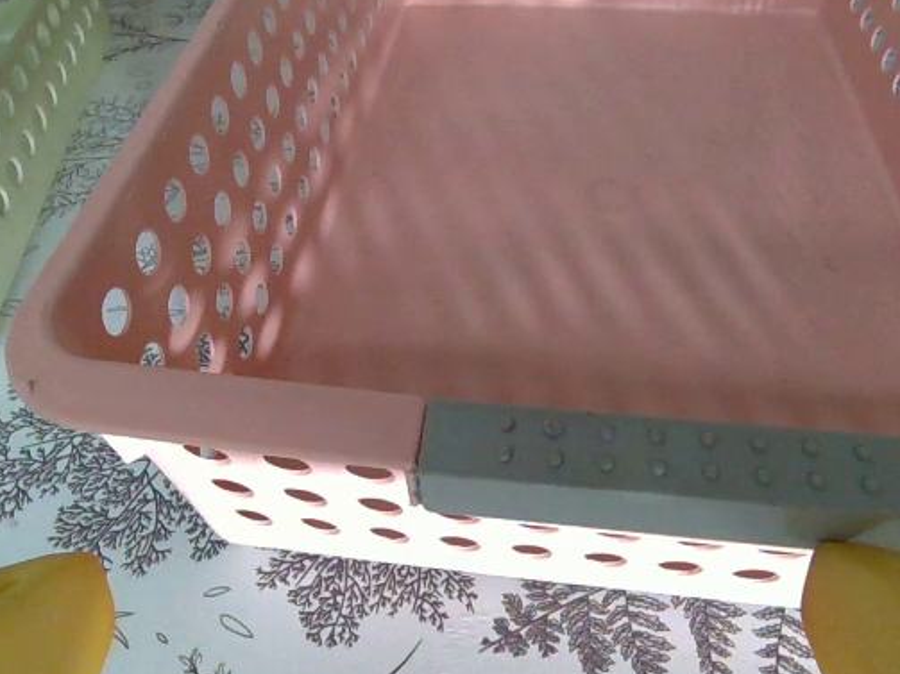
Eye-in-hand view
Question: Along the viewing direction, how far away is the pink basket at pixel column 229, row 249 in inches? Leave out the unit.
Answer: 6.6

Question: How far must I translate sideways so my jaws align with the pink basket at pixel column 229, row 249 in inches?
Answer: left: 2.1

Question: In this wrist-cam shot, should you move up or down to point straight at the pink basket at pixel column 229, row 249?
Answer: up

